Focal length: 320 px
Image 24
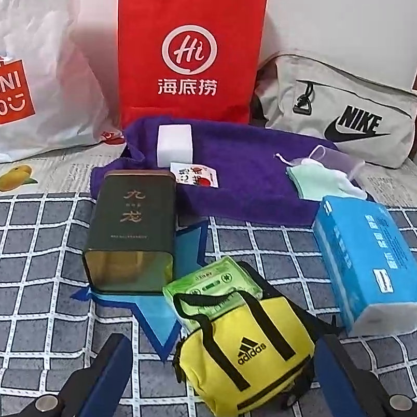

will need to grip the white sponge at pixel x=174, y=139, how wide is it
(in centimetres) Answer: ~5.1 cm
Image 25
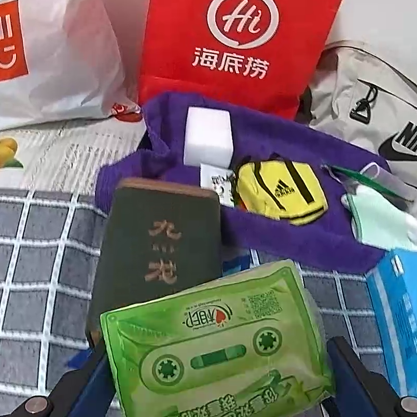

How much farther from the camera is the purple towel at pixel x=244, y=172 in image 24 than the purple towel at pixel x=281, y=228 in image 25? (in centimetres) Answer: 18.6 cm
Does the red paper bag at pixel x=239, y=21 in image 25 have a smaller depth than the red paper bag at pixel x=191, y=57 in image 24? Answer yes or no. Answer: Yes
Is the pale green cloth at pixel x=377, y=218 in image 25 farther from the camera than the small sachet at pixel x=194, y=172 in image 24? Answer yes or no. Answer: No
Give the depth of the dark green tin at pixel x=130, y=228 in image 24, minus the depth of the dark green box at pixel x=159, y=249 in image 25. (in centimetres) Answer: 7.2 cm
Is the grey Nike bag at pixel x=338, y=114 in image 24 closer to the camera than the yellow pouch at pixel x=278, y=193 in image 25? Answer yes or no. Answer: No
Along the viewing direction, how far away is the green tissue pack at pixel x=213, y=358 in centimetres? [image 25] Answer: ~9.6 cm
